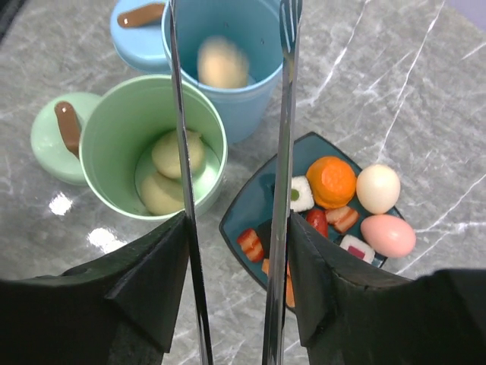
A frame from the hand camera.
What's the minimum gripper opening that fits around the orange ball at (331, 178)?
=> 5.4 cm.
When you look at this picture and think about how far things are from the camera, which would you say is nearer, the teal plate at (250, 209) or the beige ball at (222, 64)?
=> The beige ball.
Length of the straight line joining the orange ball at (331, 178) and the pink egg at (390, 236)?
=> 9.1 cm.
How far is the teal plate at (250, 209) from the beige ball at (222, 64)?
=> 16.2 cm.
